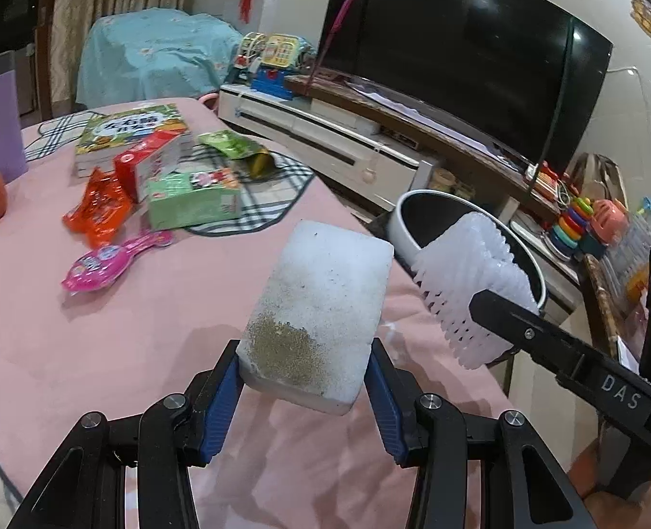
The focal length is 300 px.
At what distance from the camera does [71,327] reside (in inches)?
5.69

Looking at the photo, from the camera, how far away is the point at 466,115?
98.9cm

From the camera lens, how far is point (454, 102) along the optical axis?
990mm

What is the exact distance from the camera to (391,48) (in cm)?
99.9

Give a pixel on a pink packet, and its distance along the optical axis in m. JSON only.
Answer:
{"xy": [112, 263], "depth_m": 0.176}

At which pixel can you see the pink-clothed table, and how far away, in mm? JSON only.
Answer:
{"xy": [76, 329], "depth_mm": 145}

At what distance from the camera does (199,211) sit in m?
0.24

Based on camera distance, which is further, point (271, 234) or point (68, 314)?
point (271, 234)

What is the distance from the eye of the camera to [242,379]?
0.340ft

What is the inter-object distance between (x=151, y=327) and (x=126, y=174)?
160mm

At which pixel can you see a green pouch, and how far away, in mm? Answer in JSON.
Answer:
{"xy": [235, 148], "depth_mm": 332}

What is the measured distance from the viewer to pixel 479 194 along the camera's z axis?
1.18m

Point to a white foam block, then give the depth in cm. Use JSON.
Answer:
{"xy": [320, 313], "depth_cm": 10.8}

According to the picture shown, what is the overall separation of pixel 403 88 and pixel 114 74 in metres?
1.52

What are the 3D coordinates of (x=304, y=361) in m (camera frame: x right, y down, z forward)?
(-0.007, 0.033, 0.097)

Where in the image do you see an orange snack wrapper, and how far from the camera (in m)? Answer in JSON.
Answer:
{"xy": [97, 208], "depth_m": 0.204}

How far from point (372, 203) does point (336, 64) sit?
0.70 m

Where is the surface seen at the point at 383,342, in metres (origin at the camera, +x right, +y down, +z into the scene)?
(0.043, 0.056, 0.206)

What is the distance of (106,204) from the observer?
0.681 ft

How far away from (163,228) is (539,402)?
0.91 meters

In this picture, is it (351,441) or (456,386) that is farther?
(456,386)

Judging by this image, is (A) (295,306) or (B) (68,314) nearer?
(A) (295,306)
